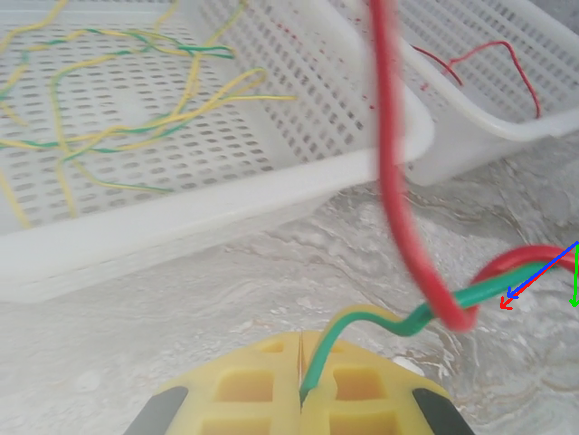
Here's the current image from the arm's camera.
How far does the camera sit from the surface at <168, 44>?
It's roughly 34 centimetres from the lens.
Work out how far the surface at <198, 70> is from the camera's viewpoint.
Somewhere near 33 centimetres.
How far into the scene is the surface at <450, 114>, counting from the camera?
I'd say 23 centimetres.
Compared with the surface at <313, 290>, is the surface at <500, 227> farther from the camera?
yes
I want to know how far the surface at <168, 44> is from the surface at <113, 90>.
It's about 9 centimetres.
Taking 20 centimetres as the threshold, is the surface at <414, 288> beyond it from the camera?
yes
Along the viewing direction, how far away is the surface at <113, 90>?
It's roughly 29 centimetres from the lens.
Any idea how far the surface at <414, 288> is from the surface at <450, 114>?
About 12 centimetres apart.
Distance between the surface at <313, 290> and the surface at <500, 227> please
20 centimetres or so.
